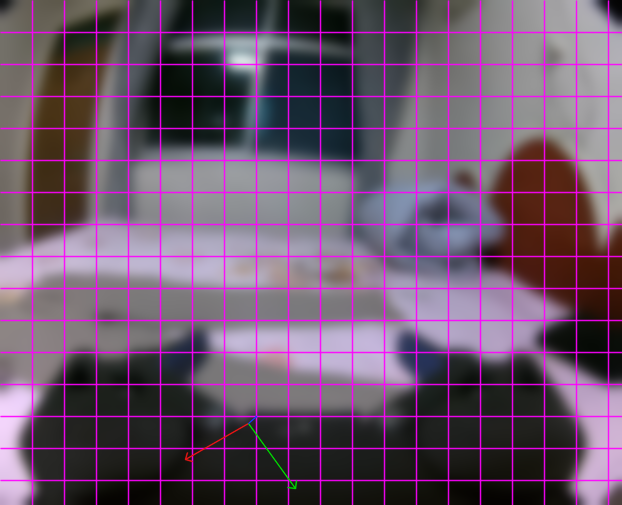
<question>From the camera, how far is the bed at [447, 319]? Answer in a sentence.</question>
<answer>The range from the camera to the bed at [447, 319] is 597 mm.</answer>
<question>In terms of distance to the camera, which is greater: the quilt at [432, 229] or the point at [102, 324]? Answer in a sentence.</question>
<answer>Between the quilt at [432, 229] and the point at [102, 324], the more distant from the lens is the quilt at [432, 229].</answer>
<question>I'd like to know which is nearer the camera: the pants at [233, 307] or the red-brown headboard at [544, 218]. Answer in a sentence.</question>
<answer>In the depth comparison of the pants at [233, 307] and the red-brown headboard at [544, 218], the closer one is the pants.</answer>
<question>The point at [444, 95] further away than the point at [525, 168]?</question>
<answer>yep</answer>
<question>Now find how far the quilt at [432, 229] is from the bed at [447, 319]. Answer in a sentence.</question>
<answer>Measured point to point, the bed at [447, 319] and the quilt at [432, 229] are 411 mm apart.</answer>
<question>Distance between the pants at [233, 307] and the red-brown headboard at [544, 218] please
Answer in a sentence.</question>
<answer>In the real scene, the pants at [233, 307] and the red-brown headboard at [544, 218] are separated by 1013 mm, point to point.</answer>
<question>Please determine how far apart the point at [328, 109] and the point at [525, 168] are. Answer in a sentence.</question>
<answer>The real-world distance between the point at [328, 109] and the point at [525, 168] is approximately 1377 mm.</answer>
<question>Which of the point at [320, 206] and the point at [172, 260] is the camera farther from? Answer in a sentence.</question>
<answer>Between the point at [320, 206] and the point at [172, 260], the greater distance from the camera belongs to the point at [320, 206].</answer>
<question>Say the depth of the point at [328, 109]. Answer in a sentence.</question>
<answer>The estimated depth of the point at [328, 109] from the camera is 1777 mm.</answer>
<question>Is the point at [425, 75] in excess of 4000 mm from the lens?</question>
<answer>nope</answer>
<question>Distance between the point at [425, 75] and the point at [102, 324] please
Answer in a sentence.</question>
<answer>The direct distance between the point at [425, 75] and the point at [102, 324] works out to 2342 mm.</answer>
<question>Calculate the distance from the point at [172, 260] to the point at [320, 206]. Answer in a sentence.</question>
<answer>The real-world distance between the point at [172, 260] and the point at [320, 206] is approximately 1235 mm.</answer>
